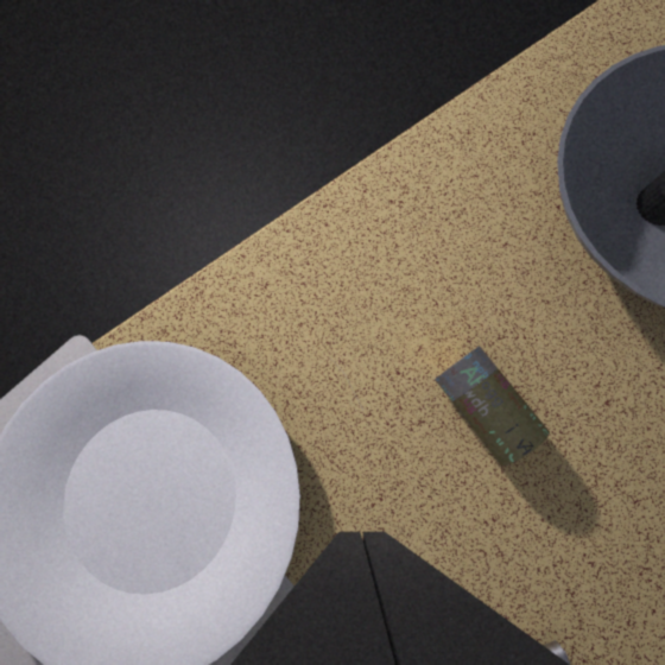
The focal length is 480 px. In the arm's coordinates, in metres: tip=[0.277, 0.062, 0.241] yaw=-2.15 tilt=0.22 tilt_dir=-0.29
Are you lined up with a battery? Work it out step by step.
Battery: pixel (493, 407)
Spot straight below the gripper: (359, 490)
Offset right in the image ≈ 0.074 m
Offset up in the image ≈ 0.046 m
Image right, in the arm's axes = (cos(yaw), sin(yaw)) = (cos(-2.15), sin(-2.15)) = (-0.547, -0.837)
Image up, in the arm's axes = (-sin(yaw), cos(yaw)) = (0.837, -0.547)
Move = offset right × image right + offset up × image up = 0.074 × (-0.547, -0.837) + 0.046 × (0.837, -0.547) = (-0.002, -0.087) m
Target = tip + move = (0.277, 0.062) + (-0.002, -0.087) = (0.275, -0.025) m
Distance to move = √((-0.002)² + (-0.087)²) = 0.087 m
Lined up (within 0.02 m)? 0.087 ≥ 0.02, so no
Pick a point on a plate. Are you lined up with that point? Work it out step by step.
Plate: pixel (143, 510)
Spot straight below the gripper: (359, 490)
Offset right in the image ≈ -0.129 m
Offset up in the image ≈ -0.011 m
Image right, in the arm's axes = (cos(yaw), sin(yaw)) = (cos(-2.15), sin(-2.15)) = (-0.547, -0.837)
Image up, in the arm's axes = (-sin(yaw), cos(yaw)) = (0.837, -0.547)
Move = offset right × image right + offset up × image up = -0.129 × (-0.547, -0.837) + (-0.011) × (0.837, -0.547) = (0.061, 0.114) m
Target = tip + move = (0.277, 0.062) + (0.061, 0.114) = (0.338, 0.176) m
Distance to move = √(0.061² + 0.114²) = 0.129 m
Lined up (within 0.02 m)? 0.129 ≥ 0.02, so no
